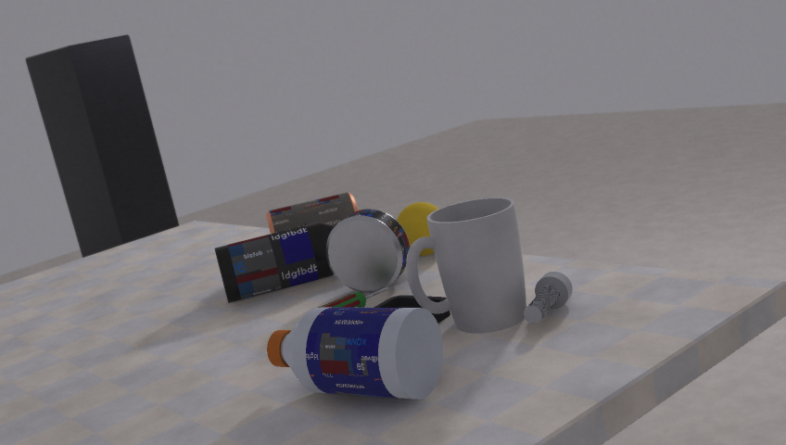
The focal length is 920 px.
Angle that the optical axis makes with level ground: 13°
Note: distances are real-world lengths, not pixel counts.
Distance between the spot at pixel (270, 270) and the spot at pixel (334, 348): 35 cm
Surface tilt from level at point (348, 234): 90°
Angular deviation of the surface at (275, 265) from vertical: 6°
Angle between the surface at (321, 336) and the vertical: 42°
